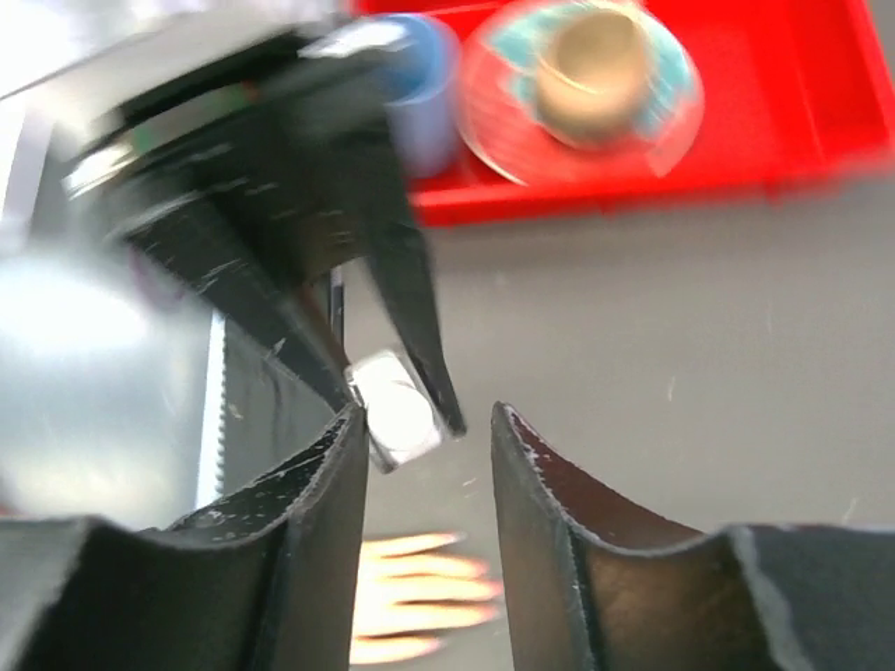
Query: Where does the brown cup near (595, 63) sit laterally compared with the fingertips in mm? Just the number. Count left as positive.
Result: -122
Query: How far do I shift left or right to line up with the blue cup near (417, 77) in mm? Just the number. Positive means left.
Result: 19
